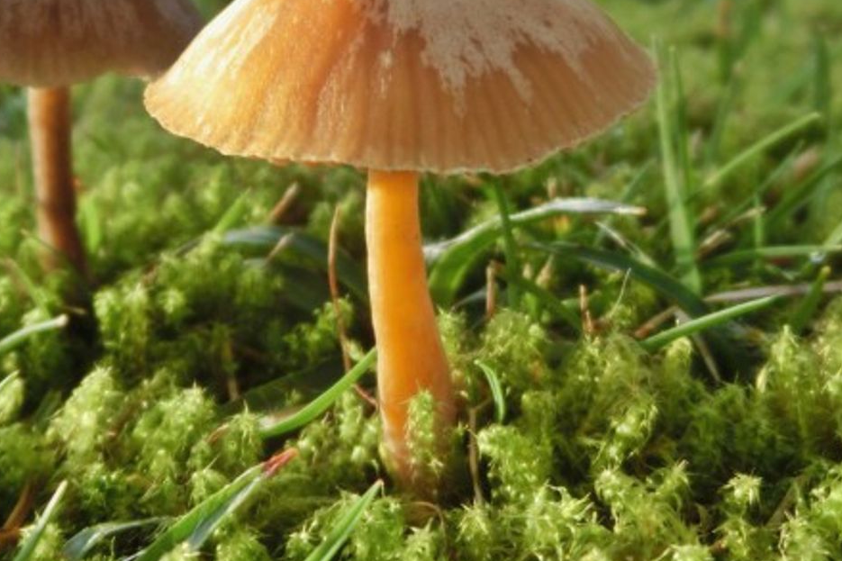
How wide is the mushroom stem at <402, 322> where the fingers would close on it? Use a full sentence.
Answer:
For the mushroom stem at <402, 322>, the width is 0.6 centimeters.
what is distance of the mushroom stem at <402, 322> to the camera
Use a full sentence.
Answer:
Along the camera's viewing axis, the mushroom stem at <402, 322> is 15.2 centimeters out.
